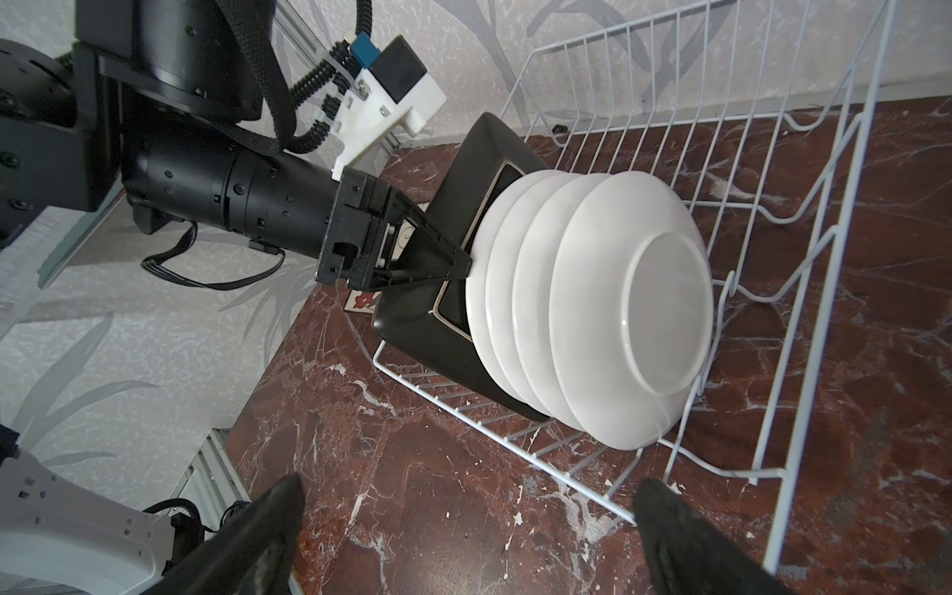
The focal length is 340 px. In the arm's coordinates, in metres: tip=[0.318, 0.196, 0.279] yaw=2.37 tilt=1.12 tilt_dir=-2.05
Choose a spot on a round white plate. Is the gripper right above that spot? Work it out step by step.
Round white plate: at (547, 228)
Going straight down, the gripper lands at: (621, 517)
Error right in the picture ≈ 0.020 m, after correcting for the viewing angle (in raw pixels, the point is left of the landing spot)
Error up in the picture ≈ 0.157 m
Picture right, in the arm's axes = (cos(yaw), sin(yaw)) = (cos(2.37), sin(2.37)) = (-0.717, 0.697)
Picture up, in the arm's axes = (-sin(yaw), cos(yaw)) = (-0.697, -0.717)
Move = error right * picture right + error up * picture up = 0.020 * (-0.717, 0.697) + 0.157 * (-0.697, -0.717) = (-0.124, -0.099) m
Target = tip + move = (0.318, 0.196) + (-0.124, -0.099) = (0.194, 0.097) m
Length of the move = sqrt((-0.124)^2 + (-0.099)^2) = 0.159 m
Lined up (within 0.02 m)? 0.159 >= 0.02, so no
